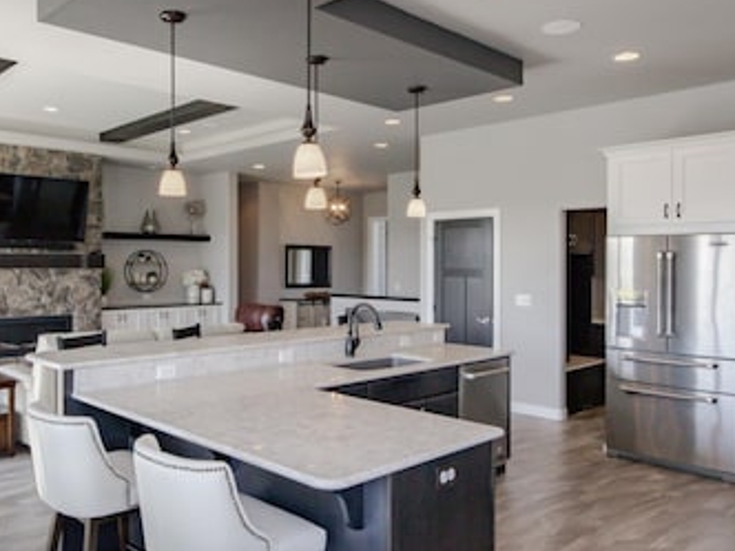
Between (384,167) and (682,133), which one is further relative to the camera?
(384,167)

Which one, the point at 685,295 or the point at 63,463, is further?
the point at 685,295

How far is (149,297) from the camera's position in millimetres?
9786

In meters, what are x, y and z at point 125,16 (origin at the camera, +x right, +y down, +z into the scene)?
(-1.24, -1.32, 3.33)

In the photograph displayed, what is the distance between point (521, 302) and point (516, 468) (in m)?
2.11

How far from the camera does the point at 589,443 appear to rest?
5826 mm

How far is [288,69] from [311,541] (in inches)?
127

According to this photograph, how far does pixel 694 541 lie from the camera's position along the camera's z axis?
389cm

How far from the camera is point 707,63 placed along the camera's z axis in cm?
508

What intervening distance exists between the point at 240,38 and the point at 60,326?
551cm

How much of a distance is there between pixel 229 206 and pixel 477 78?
5941mm

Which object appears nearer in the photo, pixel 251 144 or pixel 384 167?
pixel 251 144

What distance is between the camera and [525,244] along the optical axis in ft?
22.1

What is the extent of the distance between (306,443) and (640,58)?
392 centimetres

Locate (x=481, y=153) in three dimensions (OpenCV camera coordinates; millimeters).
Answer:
(1124, -1239, 7046)

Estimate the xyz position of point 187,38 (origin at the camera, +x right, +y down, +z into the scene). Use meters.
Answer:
(-1.04, -1.36, 3.78)

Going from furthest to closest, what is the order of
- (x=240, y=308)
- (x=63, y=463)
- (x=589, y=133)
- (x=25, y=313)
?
(x=240, y=308) > (x=25, y=313) > (x=589, y=133) > (x=63, y=463)

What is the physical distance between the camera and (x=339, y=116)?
648cm

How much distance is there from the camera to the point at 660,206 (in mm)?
5303

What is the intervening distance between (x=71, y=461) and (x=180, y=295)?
7.94 meters

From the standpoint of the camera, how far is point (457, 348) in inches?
199

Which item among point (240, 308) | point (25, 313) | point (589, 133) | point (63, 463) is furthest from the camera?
point (240, 308)

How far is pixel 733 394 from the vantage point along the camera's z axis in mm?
5004
